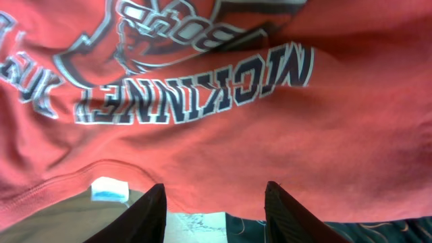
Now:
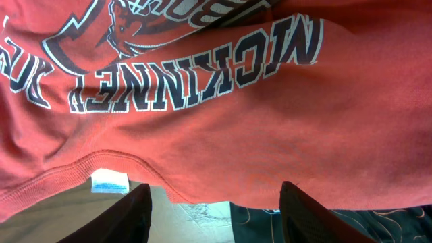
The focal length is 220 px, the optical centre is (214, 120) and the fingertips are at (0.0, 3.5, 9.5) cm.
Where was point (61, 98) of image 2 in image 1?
[68, 109]
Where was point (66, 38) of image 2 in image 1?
[77, 54]
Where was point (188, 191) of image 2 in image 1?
[186, 201]
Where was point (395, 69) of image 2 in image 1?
[377, 94]
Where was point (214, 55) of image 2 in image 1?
[215, 76]
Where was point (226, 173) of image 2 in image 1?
[223, 185]
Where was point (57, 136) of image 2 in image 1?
[62, 145]
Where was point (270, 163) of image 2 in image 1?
[264, 176]
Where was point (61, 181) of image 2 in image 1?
[62, 189]
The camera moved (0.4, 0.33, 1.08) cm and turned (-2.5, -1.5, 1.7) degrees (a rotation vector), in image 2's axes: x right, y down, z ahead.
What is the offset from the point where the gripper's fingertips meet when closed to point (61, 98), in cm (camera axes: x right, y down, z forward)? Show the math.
In image 1: (68, 109)
Lens distortion: small
Without the rotation = (68, 109) rotated by (2.5, 1.5, -1.7) degrees = (75, 104)
Disparity in x = 75 - 61 = 14 px
Pixels from centre = 75 - 214 = -139 px
Depth = (focal length · move right - pixels from centre · move ahead) / disparity = (220 · 0.4 - (-139) · 1.08) / 14 = (88 - (-150.12)) / 14 = 238.12 / 14 = 17.0 cm
Right of the camera = (x - centre x) · depth / focal length = (61 - 214) · 17.0 / 220 = -11.8 cm
Down from the camera = (y - centre y) · depth / focal length = (98 - 120) · 17.0 / 220 = -1.7 cm
Offset = (right, down, depth) - fingertips = (-11.8, -1.7, 17.0) - (0.0, 3.5, 9.5) = (-11.8, -5.2, 7.5) cm
Would the fingertips close on that exact spot? no
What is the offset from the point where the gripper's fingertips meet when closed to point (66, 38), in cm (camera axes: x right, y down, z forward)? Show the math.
In image 1: (77, 54)
Lens distortion: small
Without the rotation = (77, 54) rotated by (2.5, 1.5, -1.7) degrees = (81, 49)
Disparity in x = 81 - 66 = 15 px
Pixels from centre = 81 - 214 = -133 px
Depth = (focal length · move right - pixels from centre · move ahead) / disparity = (220 · 0.4 - (-133) · 1.08) / 15 = (88 - (-143.64)) / 15 = 231.64 / 15 = 15.4 cm
Right of the camera = (x - centre x) · depth / focal length = (66 - 214) · 15.4 / 220 = -10.4 cm
Down from the camera = (y - centre y) · depth / focal length = (38 - 120) · 15.4 / 220 = -5.7 cm
Offset = (right, down, depth) - fingertips = (-10.4, -5.7, 15.4) - (0.0, 3.5, 9.5) = (-10.4, -9.2, 5.9) cm
Would the fingertips close on that exact spot? no
